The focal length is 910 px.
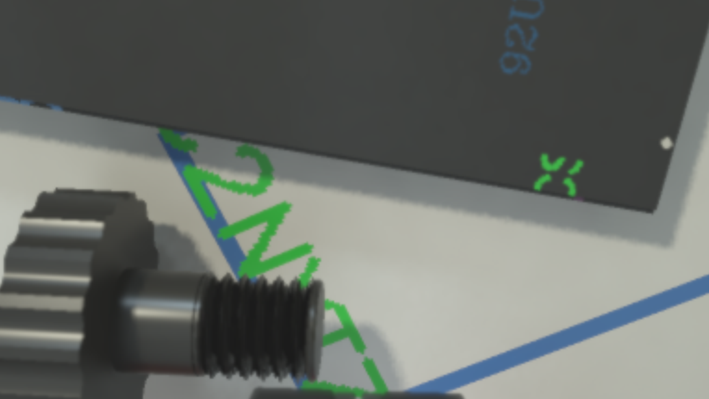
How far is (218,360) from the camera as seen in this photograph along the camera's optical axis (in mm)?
132

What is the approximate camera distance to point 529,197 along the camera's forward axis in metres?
0.147

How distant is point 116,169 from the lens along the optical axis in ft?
0.493

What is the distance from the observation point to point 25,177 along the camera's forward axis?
0.498 feet

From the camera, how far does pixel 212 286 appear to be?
13.5cm

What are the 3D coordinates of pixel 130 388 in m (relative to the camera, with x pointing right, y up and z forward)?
(-0.035, -0.029, 0.143)

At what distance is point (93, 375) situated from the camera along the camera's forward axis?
125mm

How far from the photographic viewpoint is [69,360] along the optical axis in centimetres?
11.9

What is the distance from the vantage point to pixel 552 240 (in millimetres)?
149
